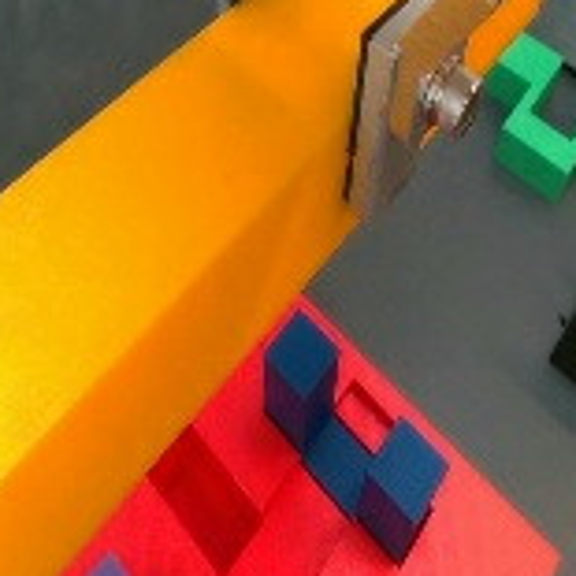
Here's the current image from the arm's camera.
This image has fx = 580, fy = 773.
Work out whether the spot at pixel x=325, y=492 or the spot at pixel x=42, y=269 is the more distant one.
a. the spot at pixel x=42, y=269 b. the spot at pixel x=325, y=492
b. the spot at pixel x=325, y=492
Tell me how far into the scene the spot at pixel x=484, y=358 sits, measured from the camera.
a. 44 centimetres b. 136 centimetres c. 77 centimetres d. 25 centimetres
a. 44 centimetres
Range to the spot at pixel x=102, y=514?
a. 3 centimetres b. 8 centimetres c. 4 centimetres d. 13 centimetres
d. 13 centimetres
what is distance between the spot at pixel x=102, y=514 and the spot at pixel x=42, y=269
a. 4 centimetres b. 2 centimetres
a. 4 centimetres
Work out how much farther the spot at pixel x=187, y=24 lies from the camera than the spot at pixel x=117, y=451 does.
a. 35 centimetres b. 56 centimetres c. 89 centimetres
a. 35 centimetres
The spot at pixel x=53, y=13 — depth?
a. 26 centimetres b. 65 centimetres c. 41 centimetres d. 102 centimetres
c. 41 centimetres
